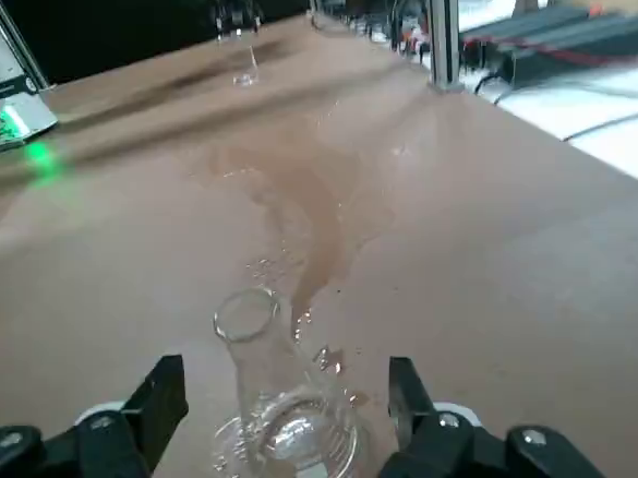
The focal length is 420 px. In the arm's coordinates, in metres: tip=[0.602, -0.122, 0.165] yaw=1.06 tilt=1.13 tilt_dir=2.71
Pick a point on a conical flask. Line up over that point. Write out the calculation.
Conical flask: at (297, 429)
Going straight down, the gripper lands: below the picture
Gap right in the picture: about -0.034 m
Gap up in the picture: about 0.077 m
Picture right, in the arm's axes = (cos(yaw), sin(yaw)) = (cos(1.06), sin(1.06)) = (0.489, 0.872)
Picture up, in the arm's axes = (-sin(yaw), cos(yaw)) = (-0.872, 0.489)
Move = gap right * picture right + gap up * picture up = -0.034 * (0.489, 0.872) + 0.077 * (-0.872, 0.489) = (-0.084, 0.008) m
Goal = tip + move = (0.602, -0.122) + (-0.084, 0.008) = (0.518, -0.114) m
Length of the move = sqrt((-0.084)^2 + 0.008^2) = 0.084 m
Lined up before moving (within 0.02 m)? 0.084 >= 0.02, so no
